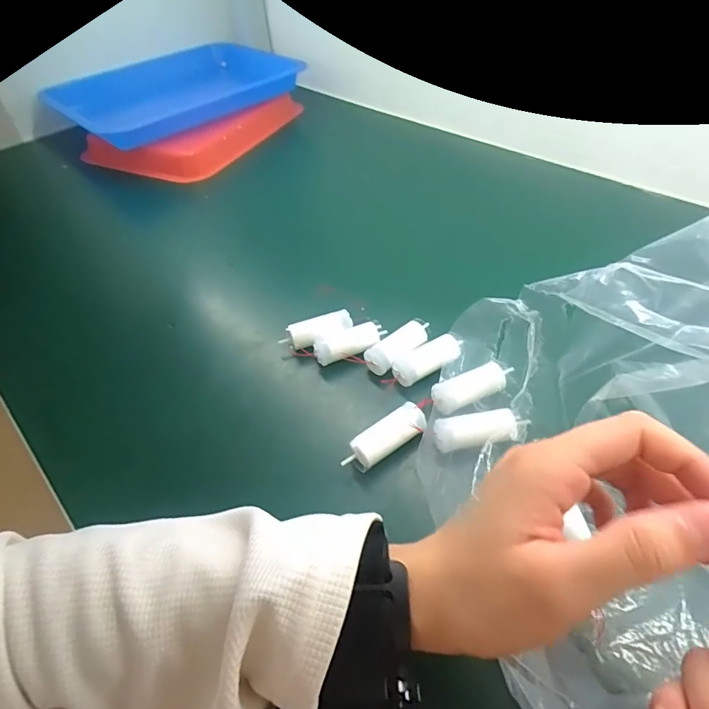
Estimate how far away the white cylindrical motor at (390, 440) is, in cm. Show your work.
Endpoints: (340, 463), (430, 403)
Real size ≈ 6.8 cm
Apparent size = √((430 - 340)² + (463 - 403)²) = 108 px
Focal length ≈ 470 px
Distance from the camera = focal length · real size / apparent size = 470 · 6.8 / 108 = 29.6 cm
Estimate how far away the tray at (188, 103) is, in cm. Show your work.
Endpoints: (74, 122), (300, 61)
Real size ≈ 37.3 cm
Apparent size = √((300 - 74)² + (122 - 61)²) = 234 px
Distance from the camera = focal length · real size / apparent size = 470 · 37.3 / 234 = 74.9 cm
